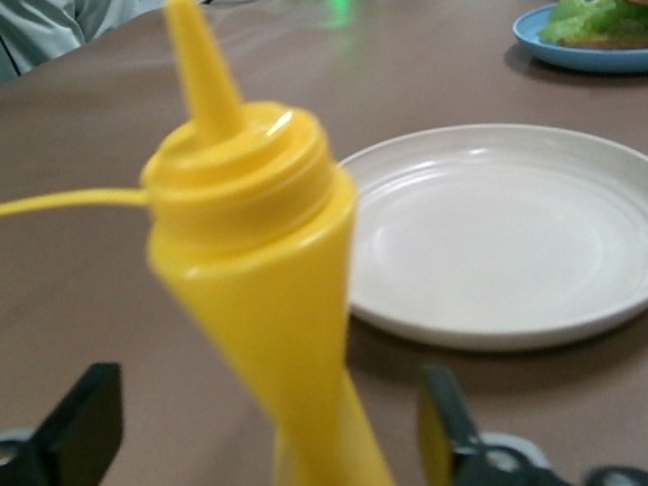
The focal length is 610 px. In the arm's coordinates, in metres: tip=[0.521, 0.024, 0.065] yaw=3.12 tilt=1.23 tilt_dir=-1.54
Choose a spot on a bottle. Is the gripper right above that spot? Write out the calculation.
Bottle: pixel (256, 243)
Spot straight below the gripper: (274, 387)
Offset right in the picture ≈ 0.008 m, ignoring height (the point only appears left of the landing spot because of the viewpoint)
Offset up in the picture ≈ -0.014 m, ignoring height (the point only appears above the landing spot because of the viewpoint)
Picture right, in the arm's axes = (cos(yaw), sin(yaw)) = (cos(3.12), sin(3.12)) = (-1.000, 0.022)
Picture up, in the arm's axes = (-sin(yaw), cos(yaw)) = (-0.022, -1.000)
Move = offset right · picture right + offset up · picture up = 0.008 · (-1.000, 0.022) + (-0.014) · (-0.022, -1.000) = (-0.008, 0.014) m
Goal = tip + move = (0.521, 0.024) + (-0.008, 0.014) = (0.513, 0.038) m
Length of the move = √((-0.008)² + 0.014²) = 0.016 m
Lined up (within 0.02 m)? 0.016 < 0.02, so yes
